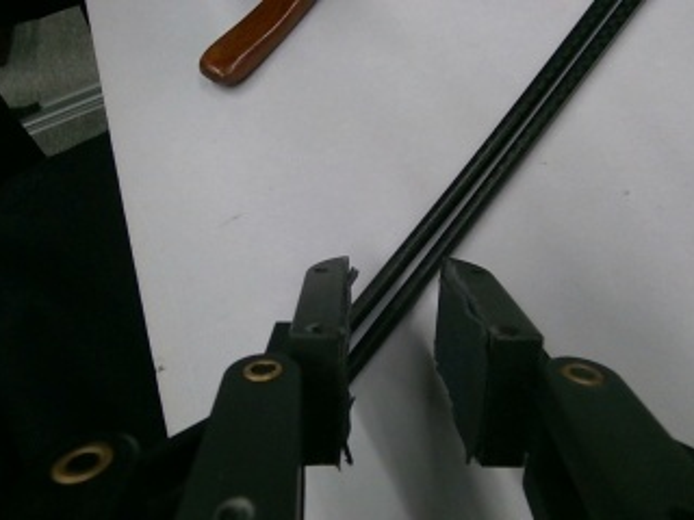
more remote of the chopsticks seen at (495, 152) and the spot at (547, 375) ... chopsticks seen at (495, 152)
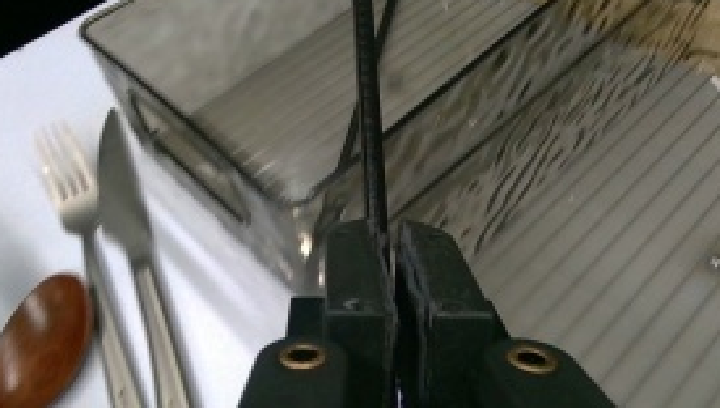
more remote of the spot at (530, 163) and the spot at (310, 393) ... spot at (530, 163)
